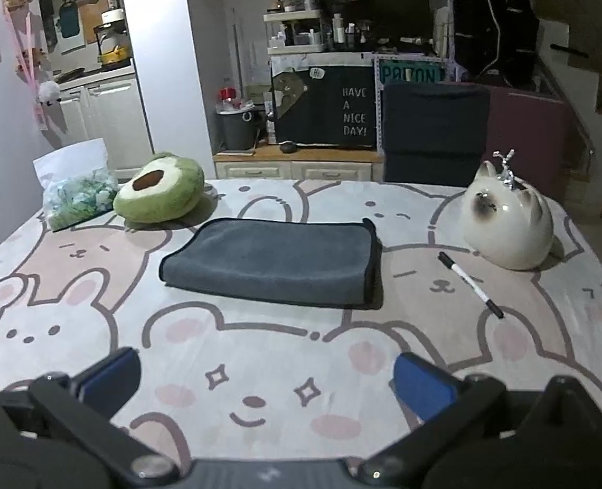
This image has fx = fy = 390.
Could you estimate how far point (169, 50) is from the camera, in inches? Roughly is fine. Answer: Around 81 in.
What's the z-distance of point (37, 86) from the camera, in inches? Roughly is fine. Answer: Around 40 in.
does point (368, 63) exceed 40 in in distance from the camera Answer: Yes.
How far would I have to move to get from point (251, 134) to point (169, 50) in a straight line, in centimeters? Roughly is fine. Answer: Around 74 cm.
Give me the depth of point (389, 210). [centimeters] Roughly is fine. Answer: Around 69 cm.
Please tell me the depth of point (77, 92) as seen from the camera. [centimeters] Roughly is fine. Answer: Around 230 cm.
